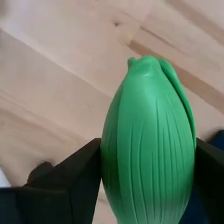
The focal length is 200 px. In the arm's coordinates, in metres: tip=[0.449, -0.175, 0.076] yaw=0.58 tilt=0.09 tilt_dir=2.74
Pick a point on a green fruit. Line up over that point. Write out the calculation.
Green fruit: at (148, 140)
Spot straight below the gripper: (148, 146)
Error right in the picture ≈ -0.001 m
Error up in the picture ≈ 0.016 m
Picture right, in the arm's axes = (cos(yaw), sin(yaw)) = (cos(0.58), sin(0.58)) = (0.836, 0.548)
Picture up, in the arm's axes = (-sin(yaw), cos(yaw)) = (-0.548, 0.836)
Move = error right × picture right + error up × picture up = -0.001 × (0.836, 0.548) + 0.016 × (-0.548, 0.836) = (-0.010, 0.013) m
New position = tip + move = (0.449, -0.175) + (-0.010, 0.013) = (0.439, -0.162) m
Distance to move = √((-0.010)² + 0.013²) = 0.016 m
Lined up to begin with (within 0.02 m)? 0.016 < 0.02, so yes
